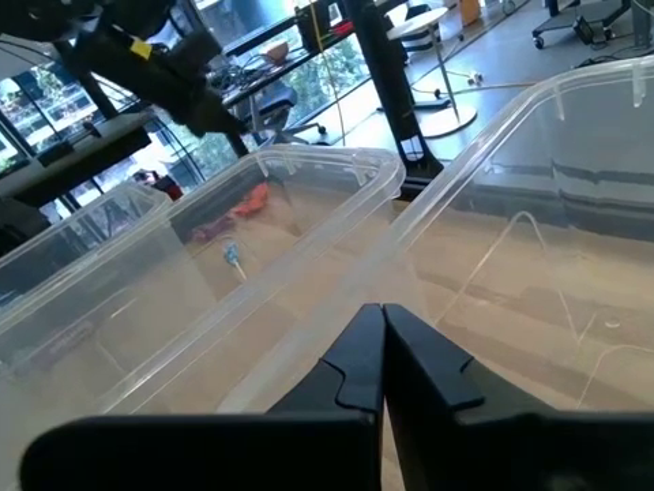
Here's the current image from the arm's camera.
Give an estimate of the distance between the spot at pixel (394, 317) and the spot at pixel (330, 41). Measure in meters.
about 2.80 m
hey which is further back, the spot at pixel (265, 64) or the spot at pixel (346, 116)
the spot at pixel (346, 116)
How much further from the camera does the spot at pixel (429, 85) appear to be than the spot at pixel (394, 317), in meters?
about 3.53 m
